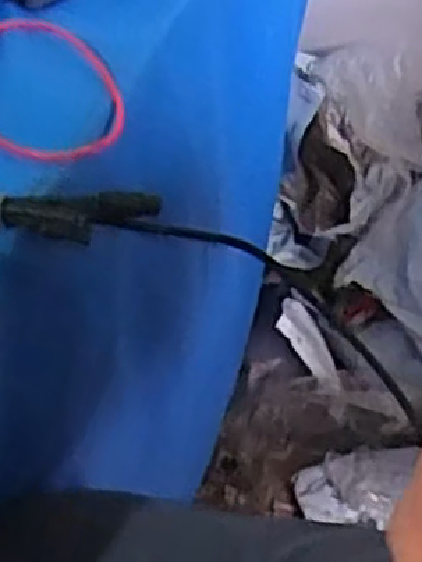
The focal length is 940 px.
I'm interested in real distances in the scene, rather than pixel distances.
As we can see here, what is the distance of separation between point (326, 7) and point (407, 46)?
4.03 inches

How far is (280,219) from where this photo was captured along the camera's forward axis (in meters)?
0.99

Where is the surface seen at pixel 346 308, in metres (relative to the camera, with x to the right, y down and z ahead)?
(0.146, 0.030, 1.013)

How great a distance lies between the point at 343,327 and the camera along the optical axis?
1013 mm

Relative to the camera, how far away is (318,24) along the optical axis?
1032mm

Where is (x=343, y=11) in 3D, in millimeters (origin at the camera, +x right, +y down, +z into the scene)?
(143, -290, 1027)

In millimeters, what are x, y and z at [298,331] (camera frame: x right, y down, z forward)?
(94, 55, 1006)

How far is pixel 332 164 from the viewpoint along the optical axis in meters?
0.99

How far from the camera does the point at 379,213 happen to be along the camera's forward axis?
101.2 centimetres

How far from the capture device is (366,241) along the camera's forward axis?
1.01 m

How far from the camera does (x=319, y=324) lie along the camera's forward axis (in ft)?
3.31

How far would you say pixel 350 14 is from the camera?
1.03 metres

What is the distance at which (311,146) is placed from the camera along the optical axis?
969 millimetres
